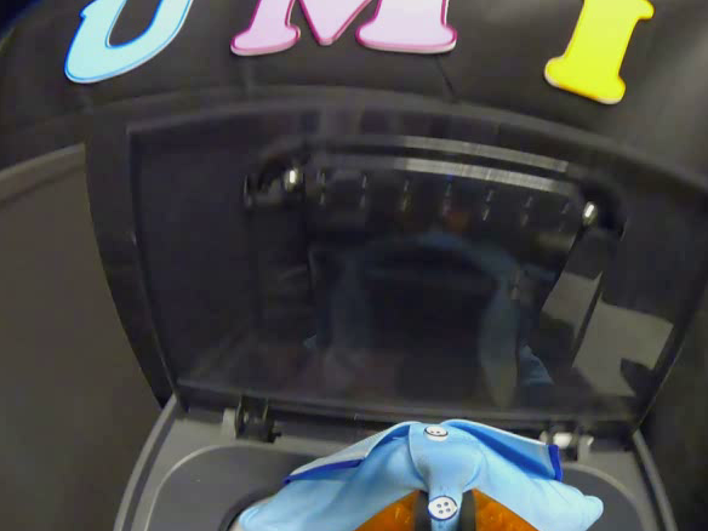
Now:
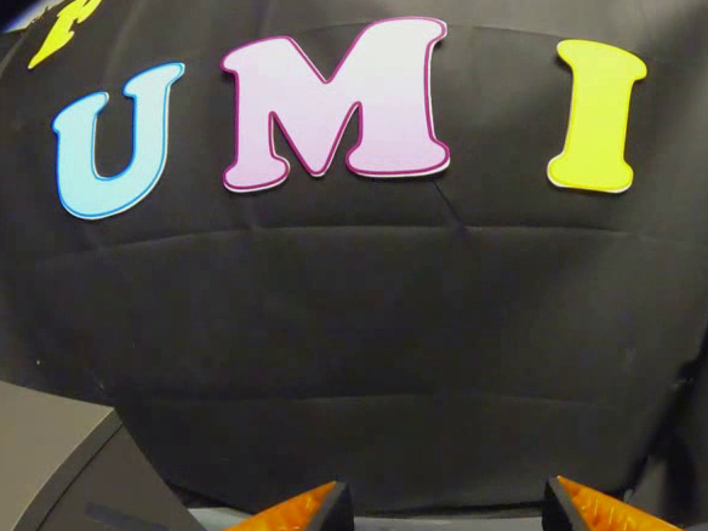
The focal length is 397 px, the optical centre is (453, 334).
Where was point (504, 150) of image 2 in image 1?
[508, 45]
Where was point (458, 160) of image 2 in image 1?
[464, 44]
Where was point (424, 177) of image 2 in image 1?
[429, 54]
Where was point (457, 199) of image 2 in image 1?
[456, 76]
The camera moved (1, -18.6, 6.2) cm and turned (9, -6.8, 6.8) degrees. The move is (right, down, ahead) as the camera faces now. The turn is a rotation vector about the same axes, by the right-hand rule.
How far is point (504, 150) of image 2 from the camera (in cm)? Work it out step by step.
In image 1: (508, 45)
Lens distortion: too large to triangulate
Estimated depth ≈ 45.5 cm
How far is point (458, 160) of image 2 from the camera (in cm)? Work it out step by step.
In image 1: (464, 44)
Lens distortion: too large to triangulate
Estimated depth ≈ 45.8 cm
